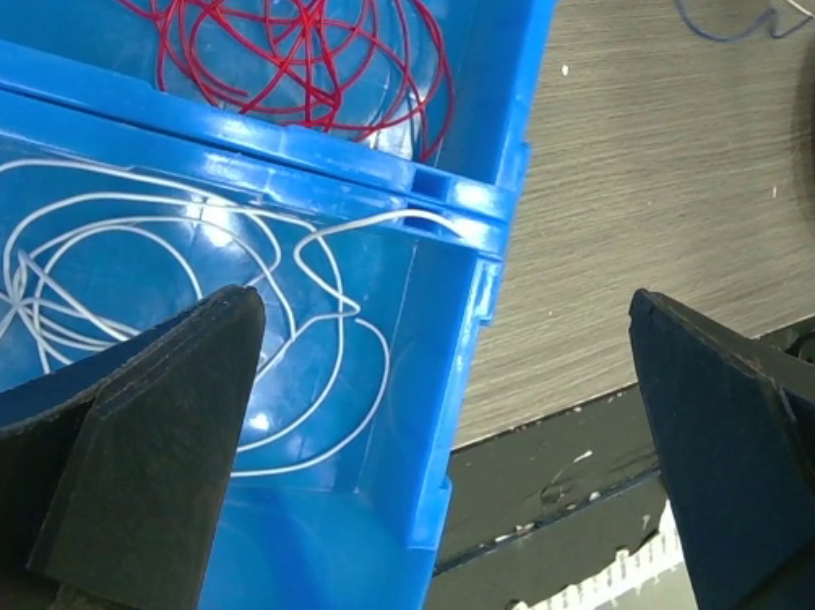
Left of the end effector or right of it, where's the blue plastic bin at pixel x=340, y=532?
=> left
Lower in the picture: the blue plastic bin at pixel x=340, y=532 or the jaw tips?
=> the blue plastic bin at pixel x=340, y=532
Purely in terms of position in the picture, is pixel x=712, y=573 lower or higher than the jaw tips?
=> lower
